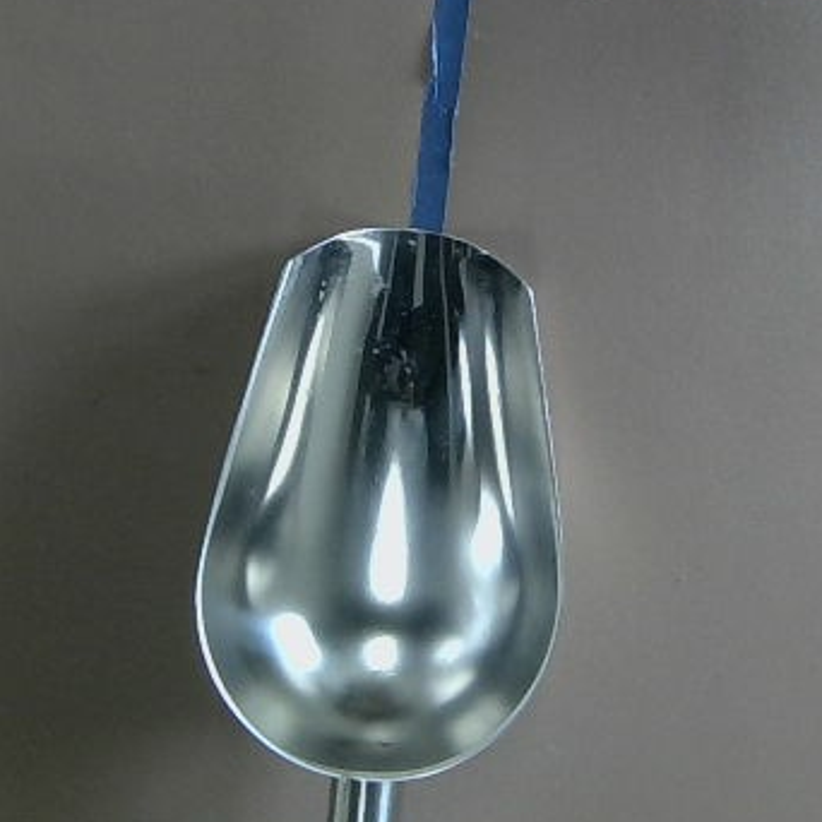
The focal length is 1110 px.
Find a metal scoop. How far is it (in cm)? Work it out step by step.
Position in the image: (380, 546)
Edges: (332, 775), (465, 243)
Size in the image = √((465 − 332)² + (775 − 243)²) = 548 px
True size ≈ 15.0 cm
Depth = focal length × true size / size in the image = 1110 × 15.0 / 548 = 30.4 cm
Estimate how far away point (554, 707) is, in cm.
34.3
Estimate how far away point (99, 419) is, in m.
0.334
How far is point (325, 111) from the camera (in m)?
0.328
